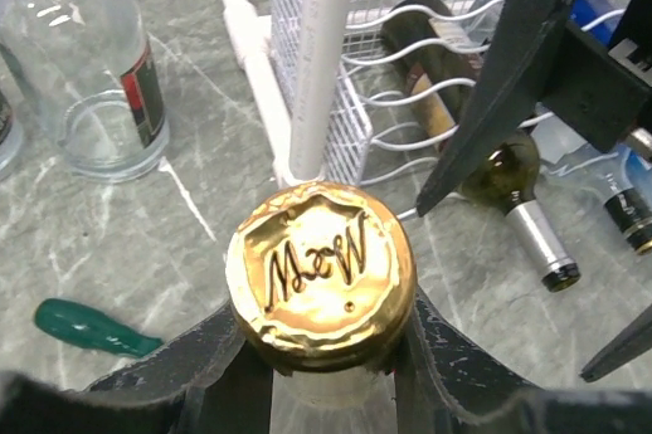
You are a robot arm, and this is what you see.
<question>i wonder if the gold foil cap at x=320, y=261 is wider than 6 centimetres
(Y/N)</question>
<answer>N.</answer>
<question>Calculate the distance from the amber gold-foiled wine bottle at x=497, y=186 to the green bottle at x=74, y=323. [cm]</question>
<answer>32.1 centimetres.</answer>
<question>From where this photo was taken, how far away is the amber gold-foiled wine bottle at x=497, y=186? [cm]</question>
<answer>43.1 centimetres.</answer>
